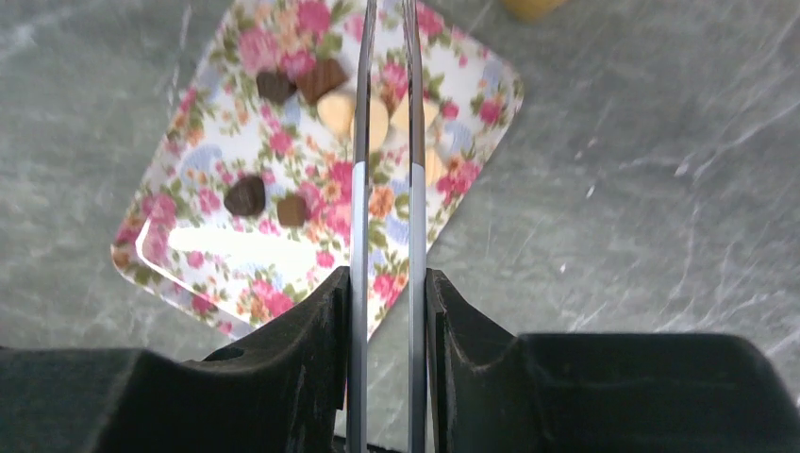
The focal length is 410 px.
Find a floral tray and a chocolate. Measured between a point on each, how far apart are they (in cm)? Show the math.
Floral tray: at (234, 136), depth: about 31.6 cm
Chocolate: at (245, 198), depth: about 31.1 cm
Difference in the image plane: about 5.0 cm
Depth difference = 31.6 - 31.1 = 0.5 cm
Straight-line distance = sqrt(difference in the image plane^2 + depth difference^2) = sqrt(5.0^2 + 0.5^2) = 5.0 cm
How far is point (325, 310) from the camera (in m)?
0.101
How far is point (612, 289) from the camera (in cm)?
35.0
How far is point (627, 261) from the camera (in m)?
0.345
